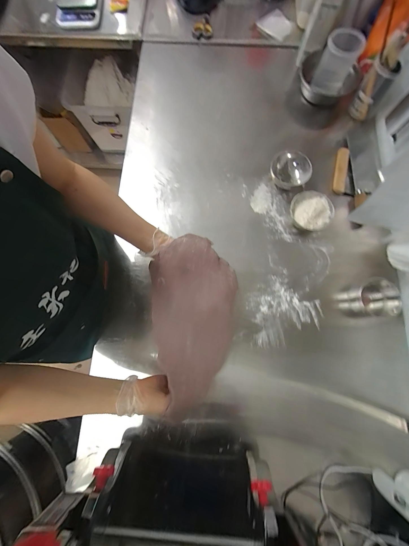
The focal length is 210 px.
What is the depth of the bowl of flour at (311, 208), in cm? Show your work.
Edges: (289, 211), (334, 211)
True size ≈ 12.5 cm
Size in the image = 334 − 289 = 45 px
Distance from the camera = focal length × true size ÷ size in the image = 210 × 12.5 ÷ 45 = 58.3 cm
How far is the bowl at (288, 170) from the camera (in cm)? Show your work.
Edges: (269, 170), (312, 170)
True size ≈ 12.3 cm
Size in the image = 312 − 269 = 43 px
Distance from the camera = focal length × true size ÷ size in the image = 210 × 12.3 ÷ 43 = 60.1 cm
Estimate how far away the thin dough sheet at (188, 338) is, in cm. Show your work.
Edges: (189, 234), (196, 408)
True size ≈ 37.8 cm
Size in the image = √((196 − 189)² + (408 − 234)²) = 174 px
Distance from the camera = focal length × true size ÷ size in the image = 210 × 37.8 ÷ 174 = 45.6 cm
